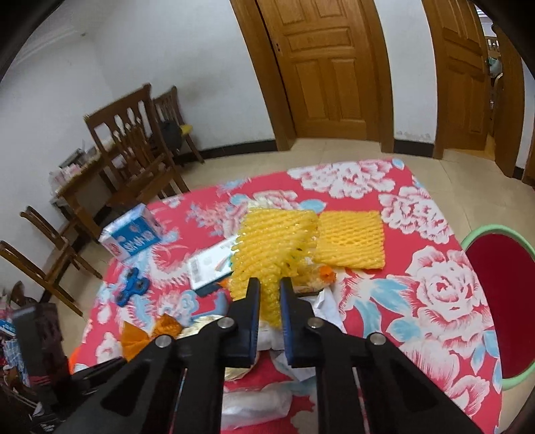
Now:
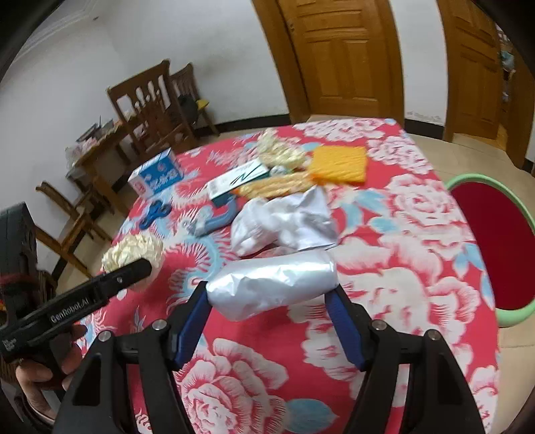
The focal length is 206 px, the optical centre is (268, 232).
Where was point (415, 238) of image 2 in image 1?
[437, 340]
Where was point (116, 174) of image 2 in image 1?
[100, 202]
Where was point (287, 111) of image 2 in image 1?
[272, 136]
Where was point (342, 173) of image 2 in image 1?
[357, 260]
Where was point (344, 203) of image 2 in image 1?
[359, 301]
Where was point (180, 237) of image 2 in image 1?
hidden
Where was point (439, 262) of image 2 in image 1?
[458, 363]
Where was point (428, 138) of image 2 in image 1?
[418, 157]
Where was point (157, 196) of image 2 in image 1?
[134, 260]
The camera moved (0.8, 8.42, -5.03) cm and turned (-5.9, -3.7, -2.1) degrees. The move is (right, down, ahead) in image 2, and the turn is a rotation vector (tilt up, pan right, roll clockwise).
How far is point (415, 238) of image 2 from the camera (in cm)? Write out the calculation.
In image 1: (437, 340)
Lens distortion: too large to triangulate
Depth ≈ 16.6 cm
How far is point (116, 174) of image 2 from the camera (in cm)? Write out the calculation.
In image 1: (100, 202)
Lens distortion: too large to triangulate
Depth ≈ 206.2 cm
